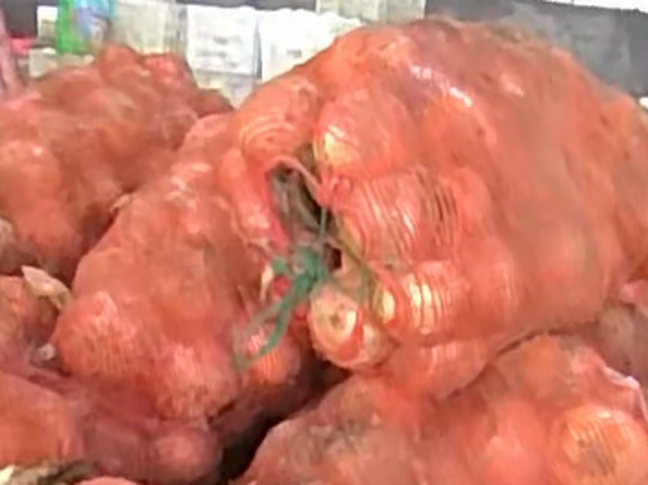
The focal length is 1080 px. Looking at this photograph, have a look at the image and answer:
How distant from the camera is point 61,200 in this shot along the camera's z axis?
1374mm

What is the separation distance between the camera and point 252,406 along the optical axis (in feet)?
4.018

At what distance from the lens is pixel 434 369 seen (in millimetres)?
958

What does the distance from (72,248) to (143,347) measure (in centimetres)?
29.5

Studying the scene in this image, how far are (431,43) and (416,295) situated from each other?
0.268 metres

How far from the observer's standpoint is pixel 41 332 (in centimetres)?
112.9

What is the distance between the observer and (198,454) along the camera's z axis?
1138 mm

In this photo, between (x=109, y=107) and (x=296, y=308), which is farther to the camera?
(x=109, y=107)

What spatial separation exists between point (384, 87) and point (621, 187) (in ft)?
1.207

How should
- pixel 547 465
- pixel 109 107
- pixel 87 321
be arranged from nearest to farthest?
pixel 547 465 → pixel 87 321 → pixel 109 107

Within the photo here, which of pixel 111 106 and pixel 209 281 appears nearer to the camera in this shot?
pixel 209 281

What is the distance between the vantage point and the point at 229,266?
3.692 ft

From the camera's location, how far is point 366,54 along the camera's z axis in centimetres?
99.0

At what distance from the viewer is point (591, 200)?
105.8 centimetres

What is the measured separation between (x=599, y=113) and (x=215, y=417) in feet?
1.762

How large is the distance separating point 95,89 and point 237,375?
1.892 ft

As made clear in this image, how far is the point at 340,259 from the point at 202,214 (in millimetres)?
291

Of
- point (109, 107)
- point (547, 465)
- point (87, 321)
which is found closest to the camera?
point (547, 465)

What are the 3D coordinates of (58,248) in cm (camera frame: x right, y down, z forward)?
(-32.1, 0.8, 134.6)

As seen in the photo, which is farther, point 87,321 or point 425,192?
point 87,321

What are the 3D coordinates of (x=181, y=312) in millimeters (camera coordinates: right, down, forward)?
(-143, 71, 1104)

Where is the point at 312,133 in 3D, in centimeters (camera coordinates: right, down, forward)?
(-0.9, -9.4, 95.5)

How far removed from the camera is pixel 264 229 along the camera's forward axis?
100.6 cm
